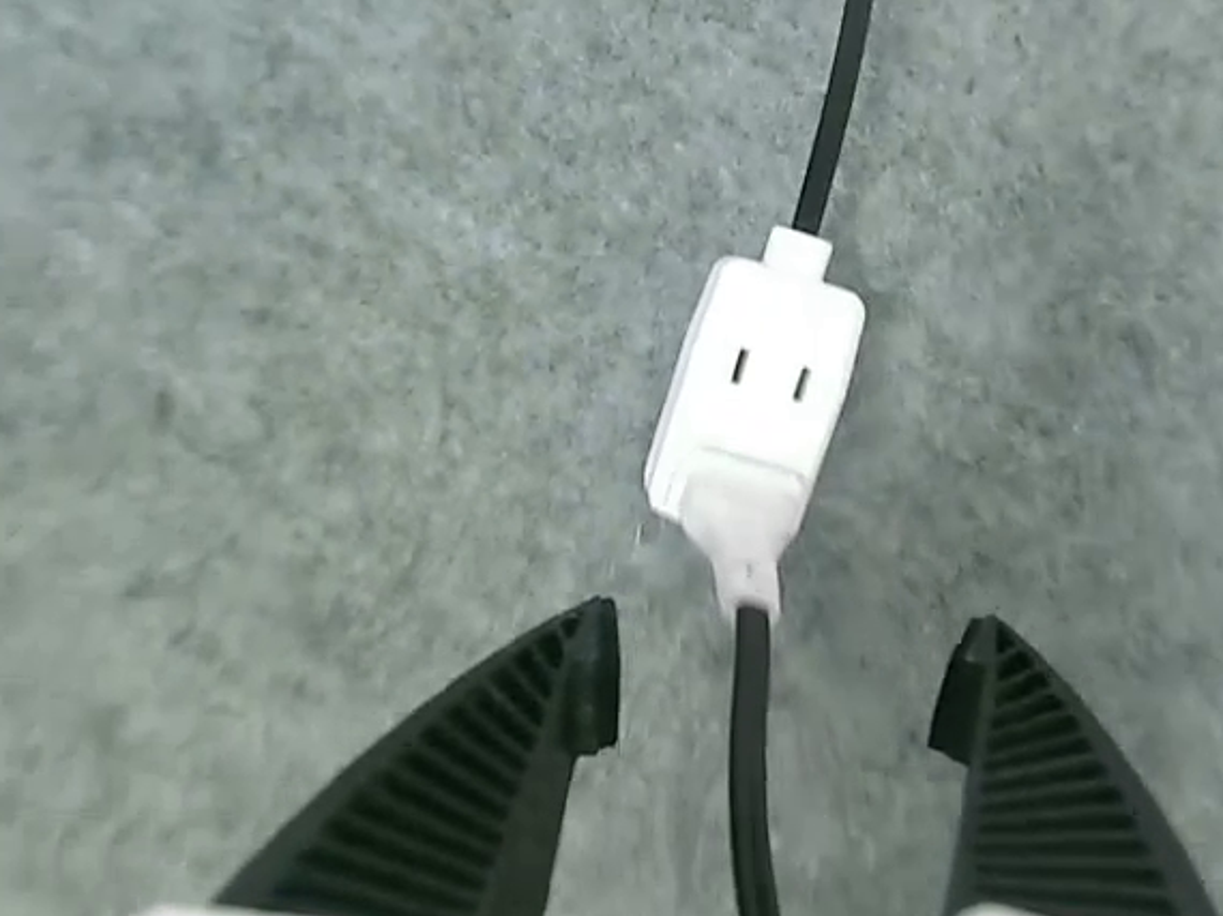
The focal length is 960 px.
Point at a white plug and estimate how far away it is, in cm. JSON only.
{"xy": [769, 348], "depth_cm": 17.7}
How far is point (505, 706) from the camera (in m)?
0.105
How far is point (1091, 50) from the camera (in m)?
0.221
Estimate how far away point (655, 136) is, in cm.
20.1
